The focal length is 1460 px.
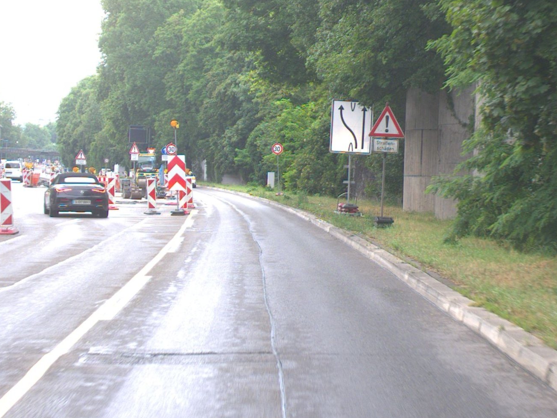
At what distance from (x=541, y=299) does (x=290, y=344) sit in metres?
3.58

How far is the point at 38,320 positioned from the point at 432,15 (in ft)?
98.8

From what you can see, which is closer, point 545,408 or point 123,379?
point 545,408

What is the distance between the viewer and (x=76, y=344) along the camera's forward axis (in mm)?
12486

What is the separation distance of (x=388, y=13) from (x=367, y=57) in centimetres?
195

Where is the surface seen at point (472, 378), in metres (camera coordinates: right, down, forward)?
(1.40, 1.21, 10.49)

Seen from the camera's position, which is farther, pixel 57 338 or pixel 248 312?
pixel 248 312

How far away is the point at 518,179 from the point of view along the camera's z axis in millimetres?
24643

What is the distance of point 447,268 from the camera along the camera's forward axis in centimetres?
1996

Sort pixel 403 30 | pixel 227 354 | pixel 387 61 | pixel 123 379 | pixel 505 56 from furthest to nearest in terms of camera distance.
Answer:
pixel 403 30 → pixel 387 61 → pixel 505 56 → pixel 227 354 → pixel 123 379

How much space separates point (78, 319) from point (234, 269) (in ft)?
23.5

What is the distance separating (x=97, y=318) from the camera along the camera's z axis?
47.4 feet

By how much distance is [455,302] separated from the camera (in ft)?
52.0

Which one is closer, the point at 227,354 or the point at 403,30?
the point at 227,354

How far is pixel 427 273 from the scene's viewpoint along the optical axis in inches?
756

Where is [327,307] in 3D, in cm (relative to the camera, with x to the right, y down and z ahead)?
(53, 106, 1584)

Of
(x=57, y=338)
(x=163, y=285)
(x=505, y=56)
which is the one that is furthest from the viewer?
(x=163, y=285)

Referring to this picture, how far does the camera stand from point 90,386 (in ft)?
33.4

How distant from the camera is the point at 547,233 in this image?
82.8 feet

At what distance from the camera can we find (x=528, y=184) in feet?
81.0

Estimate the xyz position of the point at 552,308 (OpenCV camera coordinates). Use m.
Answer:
(2.51, 0.91, 13.35)

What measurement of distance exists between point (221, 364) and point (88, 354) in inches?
51.0

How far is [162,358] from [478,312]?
3.83 metres
